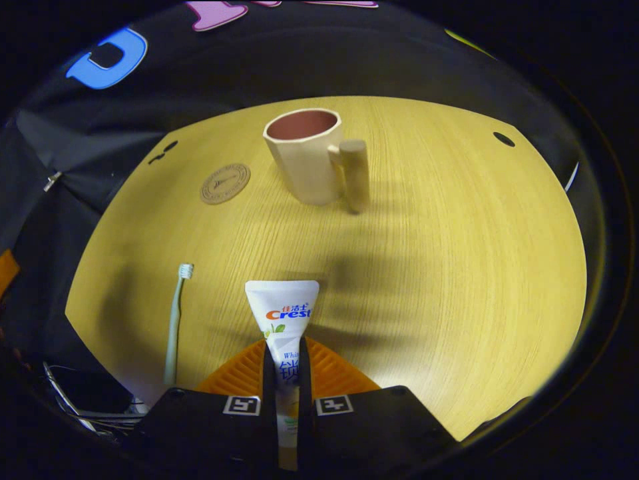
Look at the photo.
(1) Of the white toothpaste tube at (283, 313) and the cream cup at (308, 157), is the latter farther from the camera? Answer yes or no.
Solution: Yes
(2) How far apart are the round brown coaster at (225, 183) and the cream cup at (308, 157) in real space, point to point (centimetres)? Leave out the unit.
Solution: 18.8
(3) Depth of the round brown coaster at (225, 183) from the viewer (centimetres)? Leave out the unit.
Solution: 30.9
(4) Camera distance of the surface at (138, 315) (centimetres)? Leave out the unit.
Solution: 20.7
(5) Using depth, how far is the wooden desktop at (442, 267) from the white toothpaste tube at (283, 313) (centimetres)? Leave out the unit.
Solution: 16.1
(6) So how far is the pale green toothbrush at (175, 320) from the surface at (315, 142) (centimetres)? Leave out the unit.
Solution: 26.4
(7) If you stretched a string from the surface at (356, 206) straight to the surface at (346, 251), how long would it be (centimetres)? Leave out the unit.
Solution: 5.3
